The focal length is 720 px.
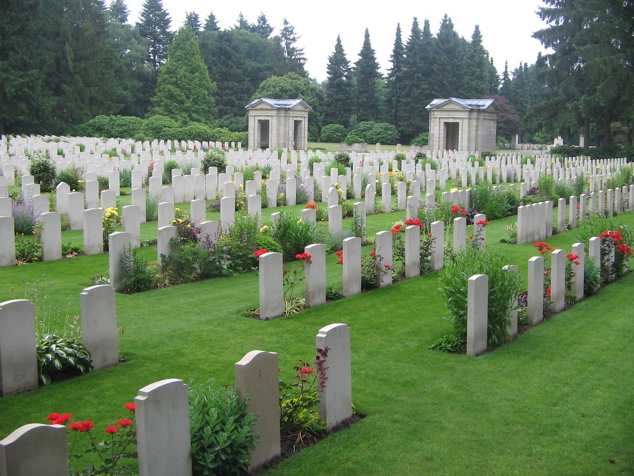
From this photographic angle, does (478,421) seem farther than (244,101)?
No

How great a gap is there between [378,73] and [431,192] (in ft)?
155

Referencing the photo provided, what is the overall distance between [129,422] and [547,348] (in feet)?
14.8

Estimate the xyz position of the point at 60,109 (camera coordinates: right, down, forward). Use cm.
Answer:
(-1749, -878, 4894)

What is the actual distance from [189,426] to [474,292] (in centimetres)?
342

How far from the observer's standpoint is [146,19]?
64500 millimetres

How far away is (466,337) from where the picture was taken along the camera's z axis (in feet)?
22.7

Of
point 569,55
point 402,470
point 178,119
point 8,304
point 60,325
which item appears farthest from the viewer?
point 178,119

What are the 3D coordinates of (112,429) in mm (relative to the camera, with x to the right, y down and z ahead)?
(-1089, 1017, 3812)

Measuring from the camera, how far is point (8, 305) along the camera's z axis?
209 inches

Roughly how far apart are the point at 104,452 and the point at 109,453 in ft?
0.29

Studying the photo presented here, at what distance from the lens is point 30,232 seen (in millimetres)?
12016

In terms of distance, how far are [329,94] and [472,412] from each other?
5757cm

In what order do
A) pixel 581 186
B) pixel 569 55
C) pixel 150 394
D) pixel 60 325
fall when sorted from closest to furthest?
pixel 150 394
pixel 60 325
pixel 581 186
pixel 569 55

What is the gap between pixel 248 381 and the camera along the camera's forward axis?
431 centimetres

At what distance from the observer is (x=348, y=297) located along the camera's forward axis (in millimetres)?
8750

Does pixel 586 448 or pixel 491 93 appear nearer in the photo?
pixel 586 448

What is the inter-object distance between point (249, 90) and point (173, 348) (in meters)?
60.3

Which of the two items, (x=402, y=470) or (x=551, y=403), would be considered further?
(x=551, y=403)

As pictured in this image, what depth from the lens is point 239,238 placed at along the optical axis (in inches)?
404

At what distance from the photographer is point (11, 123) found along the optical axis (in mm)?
46406

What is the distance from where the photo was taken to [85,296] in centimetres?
582

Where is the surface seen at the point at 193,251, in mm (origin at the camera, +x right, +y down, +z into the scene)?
(-1617, 174, 9375)
